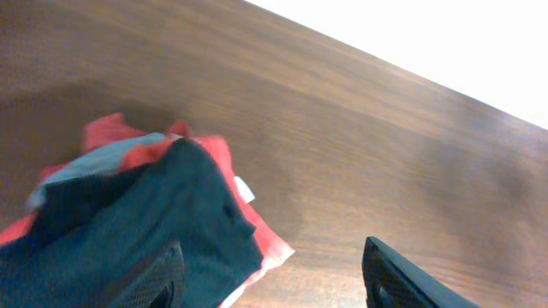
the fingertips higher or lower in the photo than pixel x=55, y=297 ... Higher.
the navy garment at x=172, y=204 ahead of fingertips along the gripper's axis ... 5 in.
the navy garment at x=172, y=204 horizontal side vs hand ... Left.
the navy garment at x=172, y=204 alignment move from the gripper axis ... 3 in to the left, 3 in down.
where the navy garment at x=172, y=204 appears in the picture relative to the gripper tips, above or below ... Above.
